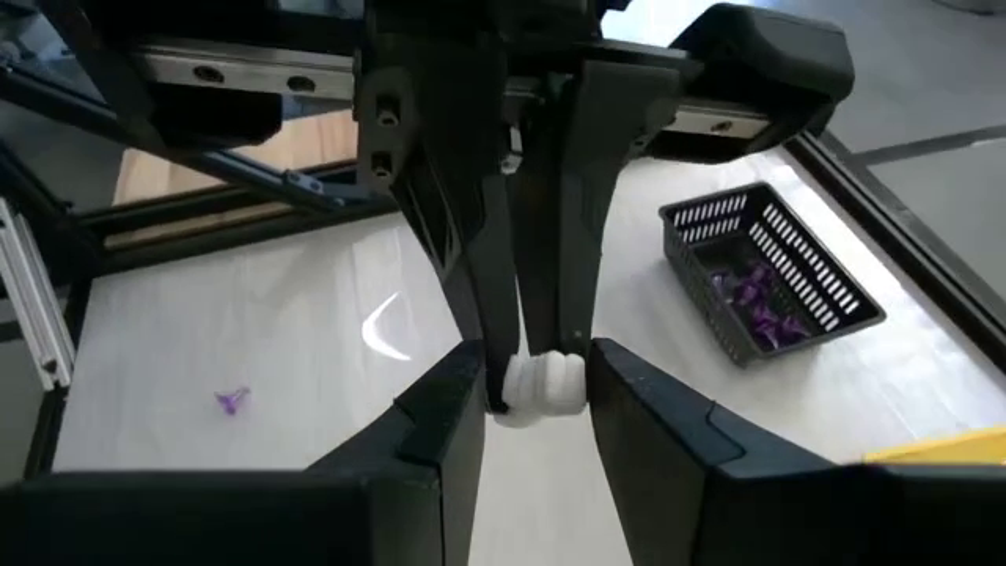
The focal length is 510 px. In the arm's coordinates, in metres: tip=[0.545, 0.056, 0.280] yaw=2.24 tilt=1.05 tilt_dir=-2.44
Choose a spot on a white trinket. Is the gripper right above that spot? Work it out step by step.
White trinket: at (543, 385)
Spot straight below the gripper: (547, 368)
Gap right in the picture ~ -0.001 m
Gap up in the picture ~ -0.007 m
Picture right, in the arm's axes = (cos(yaw), sin(yaw)) = (cos(2.24), sin(2.24)) = (-0.620, 0.784)
Picture up, in the arm's axes = (-sin(yaw), cos(yaw)) = (-0.784, -0.620)
Move = gap right * picture right + gap up * picture up = -0.001 * (-0.620, 0.784) + (-0.007) * (-0.784, -0.620) = (0.006, 0.004) m
Target = tip + move = (0.545, 0.056) + (0.006, 0.004) = (0.551, 0.060) m
Distance to move = sqrt(0.006**2 + 0.004**2) = 0.007 m
Lined up (within 0.02 m)? 0.007 < 0.02, so yes
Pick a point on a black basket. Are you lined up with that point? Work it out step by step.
Black basket: at (763, 274)
Spot straight below the gripper: (547, 368)
Gap right in the picture ~ 0.214 m
Gap up in the picture ~ 0.240 m
Picture right, in the arm's axes = (cos(yaw), sin(yaw)) = (cos(2.24), sin(2.24)) = (-0.620, 0.784)
Picture up, in the arm's axes = (-sin(yaw), cos(yaw)) = (-0.784, -0.620)
Move = gap right * picture right + gap up * picture up = 0.214 * (-0.620, 0.784) + 0.240 * (-0.784, -0.620) = (-0.321, 0.019) m
Target = tip + move = (0.545, 0.056) + (-0.321, 0.019) = (0.224, 0.075) m
Distance to move = sqrt((-0.321)**2 + 0.019**2) = 0.322 m
Lined up (within 0.02 m)? 0.322 >= 0.02, so no
